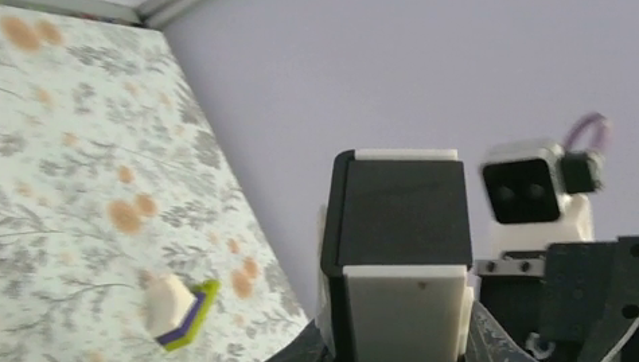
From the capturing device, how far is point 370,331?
9.4 centimetres

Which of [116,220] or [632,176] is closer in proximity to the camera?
[116,220]

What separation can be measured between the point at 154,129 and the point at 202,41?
18.7cm

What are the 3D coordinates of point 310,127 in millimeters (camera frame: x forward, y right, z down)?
(848, -9, -75)

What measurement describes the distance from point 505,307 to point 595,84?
19.97 inches

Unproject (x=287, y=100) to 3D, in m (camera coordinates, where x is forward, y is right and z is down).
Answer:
(0.854, -0.041, -0.112)

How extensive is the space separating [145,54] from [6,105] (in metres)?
0.261

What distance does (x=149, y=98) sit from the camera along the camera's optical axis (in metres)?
0.783

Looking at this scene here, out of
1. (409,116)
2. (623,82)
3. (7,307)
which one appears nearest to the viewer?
(7,307)

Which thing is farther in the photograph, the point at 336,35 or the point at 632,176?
the point at 336,35

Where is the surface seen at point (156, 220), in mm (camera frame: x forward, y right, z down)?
(684, -177, 45)

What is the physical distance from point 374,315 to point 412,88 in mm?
723

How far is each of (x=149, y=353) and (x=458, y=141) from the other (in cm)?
45.9

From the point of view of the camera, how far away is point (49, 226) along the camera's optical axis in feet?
1.829

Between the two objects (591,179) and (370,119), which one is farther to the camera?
(370,119)

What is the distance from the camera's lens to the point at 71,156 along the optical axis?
2.041 feet

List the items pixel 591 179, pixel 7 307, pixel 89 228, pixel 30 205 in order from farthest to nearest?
1. pixel 89 228
2. pixel 30 205
3. pixel 7 307
4. pixel 591 179

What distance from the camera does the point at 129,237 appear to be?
2.085 ft

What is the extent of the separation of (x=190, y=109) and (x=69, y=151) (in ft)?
0.821

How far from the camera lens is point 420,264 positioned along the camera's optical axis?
0.277ft

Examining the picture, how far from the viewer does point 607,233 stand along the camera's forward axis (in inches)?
27.93

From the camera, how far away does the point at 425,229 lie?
89 millimetres

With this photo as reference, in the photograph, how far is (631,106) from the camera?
26.90 inches
